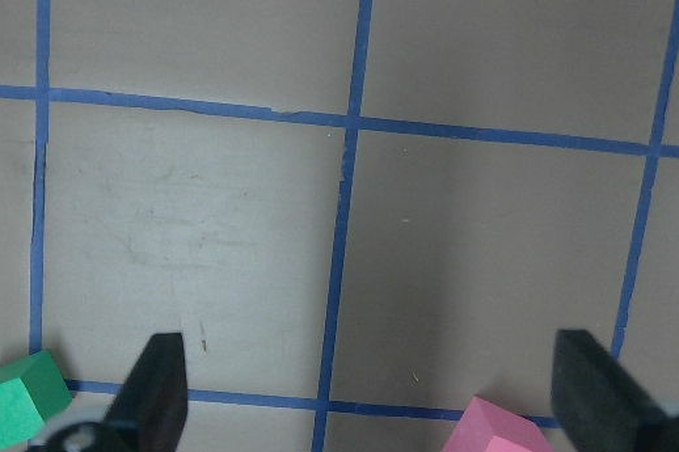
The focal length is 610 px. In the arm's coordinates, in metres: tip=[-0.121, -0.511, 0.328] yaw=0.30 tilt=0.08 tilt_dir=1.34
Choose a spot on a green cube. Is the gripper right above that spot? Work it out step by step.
Green cube: at (12, 402)
Spot straight below the gripper: (332, 188)
Error right in the image ≈ -0.239 m
Error up in the image ≈ -0.148 m
Image right, in the arm's axes = (cos(yaw), sin(yaw)) = (cos(0.30), sin(0.30)) = (0.955, 0.296)
Image up, in the arm's axes = (-sin(yaw), cos(yaw)) = (-0.296, 0.955)
Move = error right × image right + error up × image up = -0.239 × (0.955, 0.296) + (-0.148) × (-0.296, 0.955) = (-0.184, -0.212) m
New position = tip + move = (-0.121, -0.511) + (-0.184, -0.212) = (-0.305, -0.723) m
Length of the move = √((-0.184)² + (-0.212)²) = 0.281 m
Lined up (within 0.02 m)? 0.281 ≥ 0.02, so no
